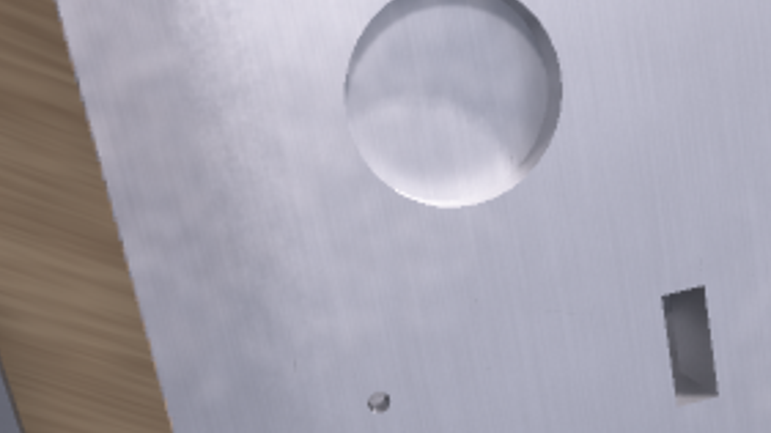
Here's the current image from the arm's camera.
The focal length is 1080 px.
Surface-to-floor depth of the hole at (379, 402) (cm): 0.5 cm
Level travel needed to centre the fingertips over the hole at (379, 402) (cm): 1.6 cm
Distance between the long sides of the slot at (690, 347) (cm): 0.9 cm
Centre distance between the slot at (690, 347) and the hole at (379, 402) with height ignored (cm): 6.3 cm
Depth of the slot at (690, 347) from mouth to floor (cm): 1.8 cm
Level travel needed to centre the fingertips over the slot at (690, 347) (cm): 7.7 cm
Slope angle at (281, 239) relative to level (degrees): 0°
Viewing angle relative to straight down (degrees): 13°
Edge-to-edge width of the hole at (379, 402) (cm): 0.4 cm
